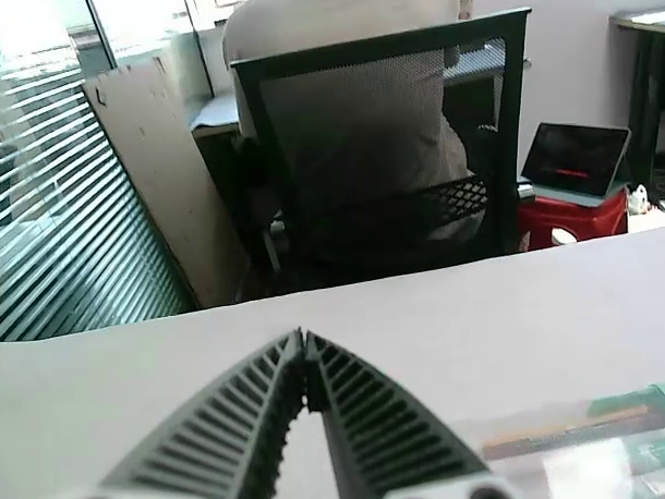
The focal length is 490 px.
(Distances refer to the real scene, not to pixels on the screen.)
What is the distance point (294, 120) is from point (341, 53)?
14.2 centimetres

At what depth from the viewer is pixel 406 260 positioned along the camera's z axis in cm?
101.3

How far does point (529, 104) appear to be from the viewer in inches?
87.06

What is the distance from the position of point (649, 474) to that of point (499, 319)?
18.0cm

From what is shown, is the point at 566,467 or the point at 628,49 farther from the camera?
the point at 628,49

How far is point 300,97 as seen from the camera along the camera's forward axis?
0.823 meters

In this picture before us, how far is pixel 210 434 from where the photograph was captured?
0.091 meters

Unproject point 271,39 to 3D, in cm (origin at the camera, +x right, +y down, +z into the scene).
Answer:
(-10.2, -35.5, 83.5)

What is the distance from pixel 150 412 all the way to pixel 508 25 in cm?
73.9

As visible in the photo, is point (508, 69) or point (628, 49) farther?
point (628, 49)

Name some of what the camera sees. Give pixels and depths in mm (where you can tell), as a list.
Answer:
- pouch (593,443): 342 mm
- black mesh chair (388,159)

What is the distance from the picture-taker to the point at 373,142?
0.879m

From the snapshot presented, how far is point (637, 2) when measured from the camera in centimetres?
201.8

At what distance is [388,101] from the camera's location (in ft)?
2.754

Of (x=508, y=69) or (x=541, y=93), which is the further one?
(x=541, y=93)

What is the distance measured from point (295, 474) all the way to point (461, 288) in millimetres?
256

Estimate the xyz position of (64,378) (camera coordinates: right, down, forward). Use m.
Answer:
(-0.316, 0.152, 0.585)

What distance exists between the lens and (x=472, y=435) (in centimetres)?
37.5
